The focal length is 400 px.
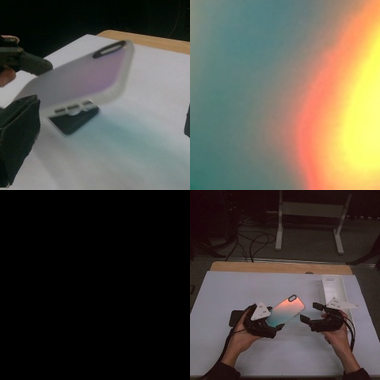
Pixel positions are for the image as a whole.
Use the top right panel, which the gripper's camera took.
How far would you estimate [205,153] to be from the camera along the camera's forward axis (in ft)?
0.279

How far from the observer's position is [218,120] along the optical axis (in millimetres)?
86

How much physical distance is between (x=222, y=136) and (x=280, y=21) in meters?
0.029

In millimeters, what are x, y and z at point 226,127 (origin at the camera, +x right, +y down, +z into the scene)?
(-13, 7, 86)

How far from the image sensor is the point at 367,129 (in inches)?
3.49

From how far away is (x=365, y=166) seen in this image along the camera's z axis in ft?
0.286

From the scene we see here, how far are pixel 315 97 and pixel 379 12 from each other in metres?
0.026

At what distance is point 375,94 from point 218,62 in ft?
0.115

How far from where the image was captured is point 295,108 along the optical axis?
88mm

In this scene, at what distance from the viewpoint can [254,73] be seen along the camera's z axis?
89 millimetres

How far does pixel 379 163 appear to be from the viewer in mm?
88

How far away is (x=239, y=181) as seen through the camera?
0.084 m

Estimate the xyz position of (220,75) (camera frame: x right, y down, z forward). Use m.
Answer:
(-0.014, -0.004, 0.089)
